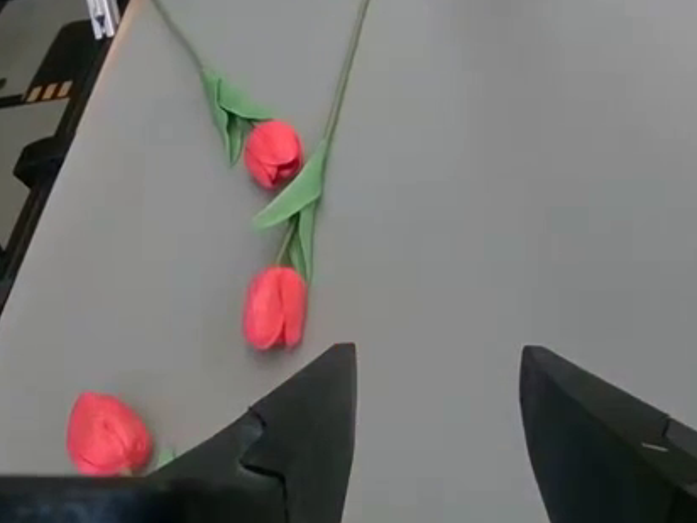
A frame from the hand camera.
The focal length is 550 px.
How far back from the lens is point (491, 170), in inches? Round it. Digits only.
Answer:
13
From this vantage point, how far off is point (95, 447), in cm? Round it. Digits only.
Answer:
26
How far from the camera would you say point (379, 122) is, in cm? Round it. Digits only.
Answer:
37
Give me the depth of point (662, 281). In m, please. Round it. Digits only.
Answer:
0.27
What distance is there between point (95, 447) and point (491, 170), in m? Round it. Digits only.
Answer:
0.26
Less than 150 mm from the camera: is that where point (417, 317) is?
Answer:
no
